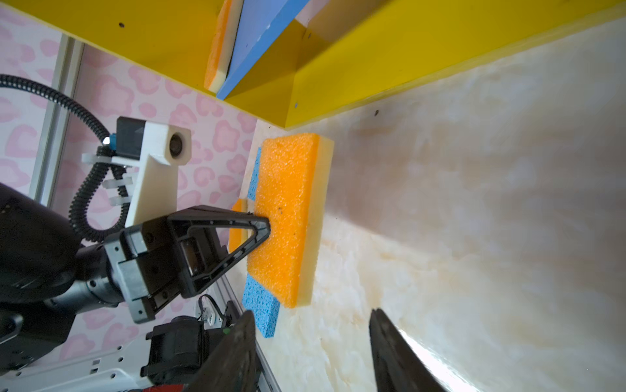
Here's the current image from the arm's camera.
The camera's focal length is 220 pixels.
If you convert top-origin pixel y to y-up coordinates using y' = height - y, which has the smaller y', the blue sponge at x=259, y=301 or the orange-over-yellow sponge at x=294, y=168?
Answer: the blue sponge
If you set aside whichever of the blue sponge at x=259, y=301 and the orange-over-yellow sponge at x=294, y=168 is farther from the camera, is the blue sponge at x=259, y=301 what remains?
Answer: no
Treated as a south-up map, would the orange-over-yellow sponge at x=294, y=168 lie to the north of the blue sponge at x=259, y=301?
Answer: no
